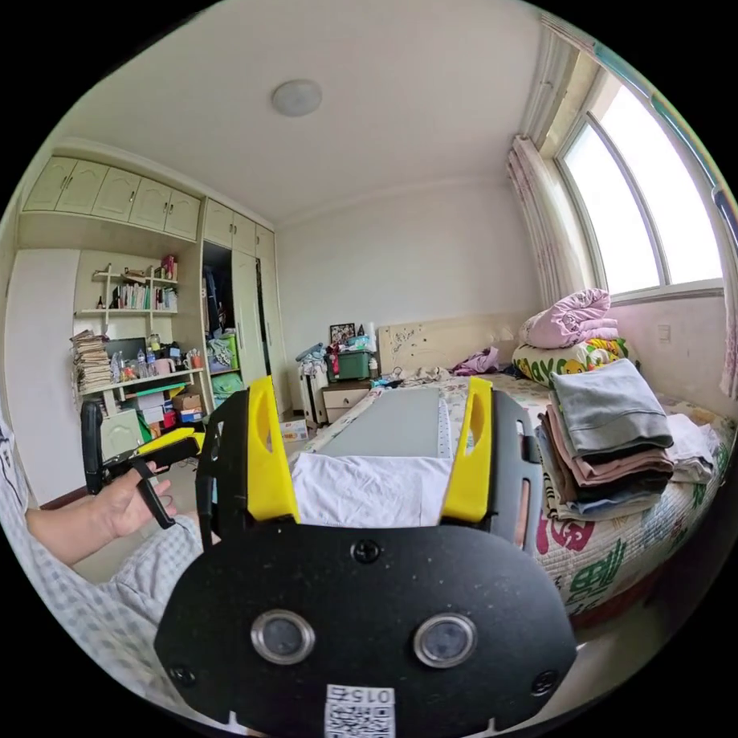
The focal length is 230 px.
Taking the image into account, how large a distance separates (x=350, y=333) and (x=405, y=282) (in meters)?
1.141

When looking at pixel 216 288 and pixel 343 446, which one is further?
pixel 216 288

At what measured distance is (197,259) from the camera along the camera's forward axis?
7.360 ft

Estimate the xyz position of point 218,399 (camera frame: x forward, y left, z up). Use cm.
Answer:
(258.2, 197.4, -37.9)

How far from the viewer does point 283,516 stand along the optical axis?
0.056m

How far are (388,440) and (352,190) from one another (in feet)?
11.603

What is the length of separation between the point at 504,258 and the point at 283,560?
3.648 meters

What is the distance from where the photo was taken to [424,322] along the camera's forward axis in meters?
3.199

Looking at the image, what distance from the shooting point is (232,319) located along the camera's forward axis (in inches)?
114.27

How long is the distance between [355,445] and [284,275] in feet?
11.749

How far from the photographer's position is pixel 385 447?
1171 mm

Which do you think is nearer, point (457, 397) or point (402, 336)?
point (457, 397)

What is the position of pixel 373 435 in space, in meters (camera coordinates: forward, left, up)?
(1.349, -0.028, -0.405)

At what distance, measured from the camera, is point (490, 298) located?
2.862 metres

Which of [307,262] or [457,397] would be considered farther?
[307,262]

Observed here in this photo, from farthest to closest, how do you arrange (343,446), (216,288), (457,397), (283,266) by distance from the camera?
1. (283,266)
2. (216,288)
3. (457,397)
4. (343,446)

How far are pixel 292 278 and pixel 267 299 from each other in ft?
1.974

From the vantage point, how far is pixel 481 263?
2.808 m

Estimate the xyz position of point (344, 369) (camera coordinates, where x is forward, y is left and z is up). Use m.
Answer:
(3.175, 0.341, -0.006)

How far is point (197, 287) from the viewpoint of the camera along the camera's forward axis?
230.7cm

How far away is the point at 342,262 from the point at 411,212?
1342 mm

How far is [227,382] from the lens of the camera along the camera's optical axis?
2.817 metres

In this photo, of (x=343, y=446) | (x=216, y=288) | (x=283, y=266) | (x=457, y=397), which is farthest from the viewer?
(x=283, y=266)
